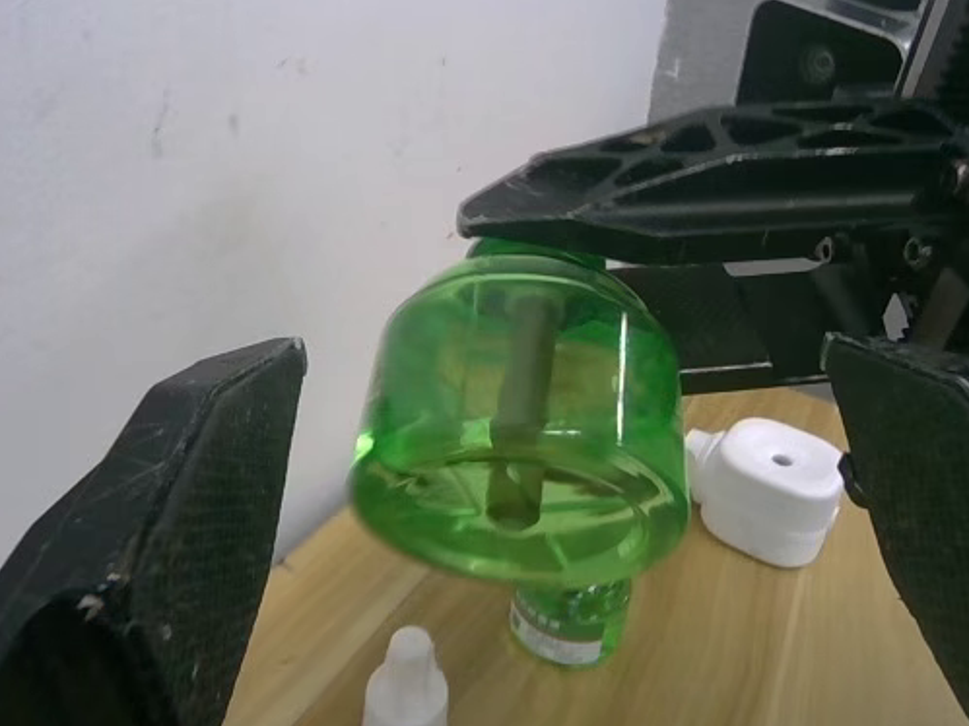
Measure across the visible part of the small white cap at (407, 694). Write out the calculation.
Actual span ≈ 2.6 cm
Endpoints: (366, 694), (447, 694)
Apparent span = 447 - 366 = 81 px
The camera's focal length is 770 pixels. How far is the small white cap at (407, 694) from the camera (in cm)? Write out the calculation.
Distance from the camera = focal length * actual span / apparent span = 770 * 2.6 / 81 = 24.7 cm
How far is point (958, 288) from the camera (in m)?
0.110
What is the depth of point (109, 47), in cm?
21.4
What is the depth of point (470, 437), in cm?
9.7
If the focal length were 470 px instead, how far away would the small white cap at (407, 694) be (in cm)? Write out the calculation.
Distance from the camera = focal length * actual span / apparent span = 470 * 2.6 / 81 = 15.1 cm
